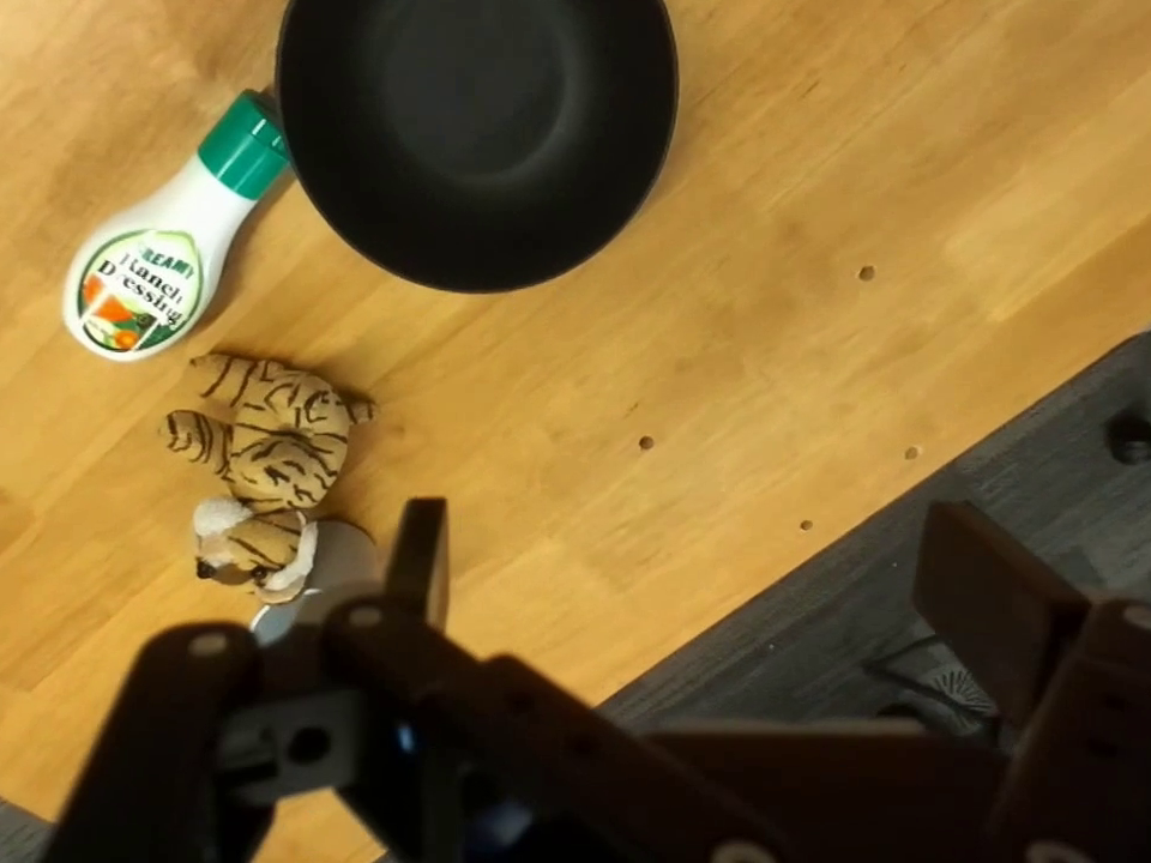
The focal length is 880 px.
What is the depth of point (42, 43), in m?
0.405
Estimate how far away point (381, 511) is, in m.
0.548
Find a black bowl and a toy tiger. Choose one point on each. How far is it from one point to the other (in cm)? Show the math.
Black bowl: pixel (478, 109), depth ~ 43.1 cm
Toy tiger: pixel (276, 451), depth ~ 41.4 cm
Offset in the image plane ~ 19.2 cm
Depth offset = 43.1 - 41.4 = 1.7 cm
Total distance = sqrt(offset in the image plane**2 + depth offset**2) = sqrt(19.2**2 + 1.7**2) = 19.3 cm
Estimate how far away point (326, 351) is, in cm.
49.3
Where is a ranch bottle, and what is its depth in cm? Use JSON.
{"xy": [143, 279], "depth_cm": 42.1}
